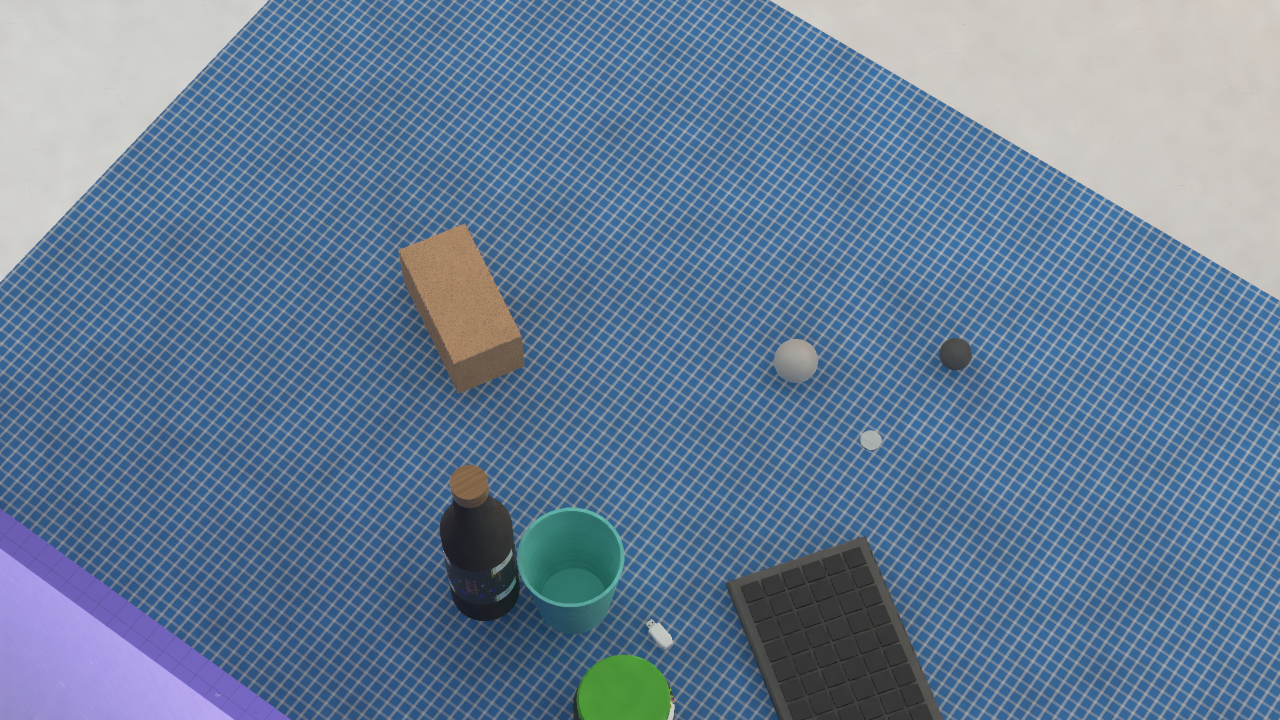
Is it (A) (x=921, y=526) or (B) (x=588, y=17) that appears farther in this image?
(B) (x=588, y=17)

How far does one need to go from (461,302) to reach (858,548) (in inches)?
16.38

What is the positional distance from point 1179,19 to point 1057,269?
1197 mm

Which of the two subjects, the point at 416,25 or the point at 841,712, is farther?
the point at 416,25

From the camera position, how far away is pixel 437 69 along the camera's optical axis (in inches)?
94.53

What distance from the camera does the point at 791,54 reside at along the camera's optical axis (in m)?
2.408

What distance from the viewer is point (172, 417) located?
87.95 inches

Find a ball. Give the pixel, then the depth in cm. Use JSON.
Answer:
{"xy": [955, 354], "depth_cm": 223.1}

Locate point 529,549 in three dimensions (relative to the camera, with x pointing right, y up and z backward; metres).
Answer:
(-0.093, -0.160, -2.090)

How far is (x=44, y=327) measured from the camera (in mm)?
2275

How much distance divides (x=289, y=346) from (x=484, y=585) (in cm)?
33.9

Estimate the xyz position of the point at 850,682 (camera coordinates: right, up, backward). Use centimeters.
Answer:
(17.9, -27.5, -210.6)

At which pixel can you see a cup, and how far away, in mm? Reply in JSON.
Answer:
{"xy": [571, 567], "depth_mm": 2162}

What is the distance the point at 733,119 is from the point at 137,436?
637 millimetres

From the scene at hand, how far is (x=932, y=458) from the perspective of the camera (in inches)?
87.21

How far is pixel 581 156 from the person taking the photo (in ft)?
7.732

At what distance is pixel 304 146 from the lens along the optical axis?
7.749 ft

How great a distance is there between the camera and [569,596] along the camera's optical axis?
7.060 ft
